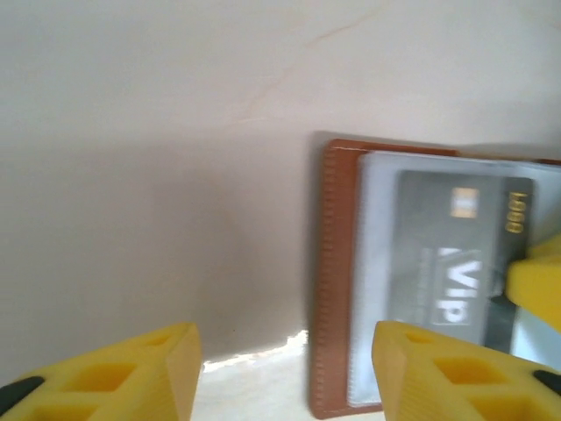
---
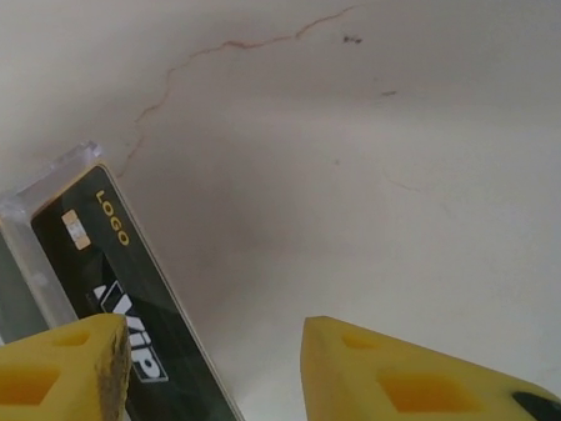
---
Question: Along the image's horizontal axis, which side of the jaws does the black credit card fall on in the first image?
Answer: Right.

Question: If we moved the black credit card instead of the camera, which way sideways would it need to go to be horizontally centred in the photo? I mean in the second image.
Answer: Right.

